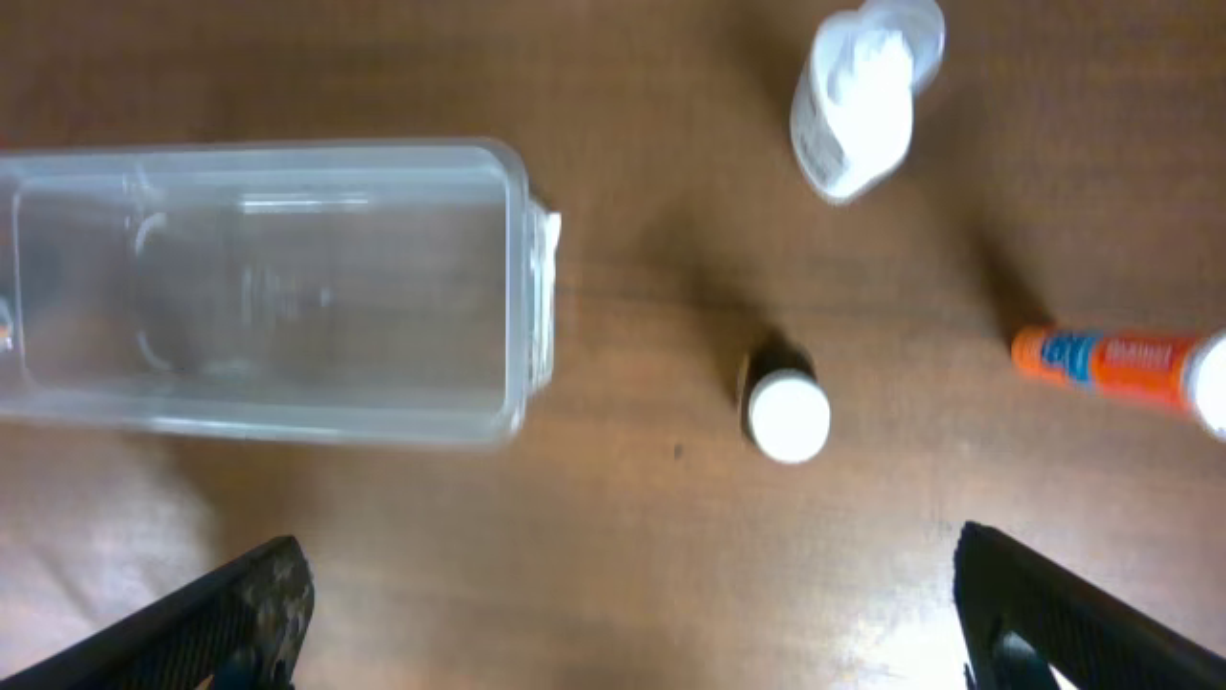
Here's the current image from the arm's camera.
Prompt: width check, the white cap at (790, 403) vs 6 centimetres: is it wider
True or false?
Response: False

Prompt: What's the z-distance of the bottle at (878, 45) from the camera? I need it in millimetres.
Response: 216 millimetres

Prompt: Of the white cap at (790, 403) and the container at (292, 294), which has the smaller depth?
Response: The white cap

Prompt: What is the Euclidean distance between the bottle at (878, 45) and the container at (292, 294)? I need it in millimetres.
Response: 356 millimetres

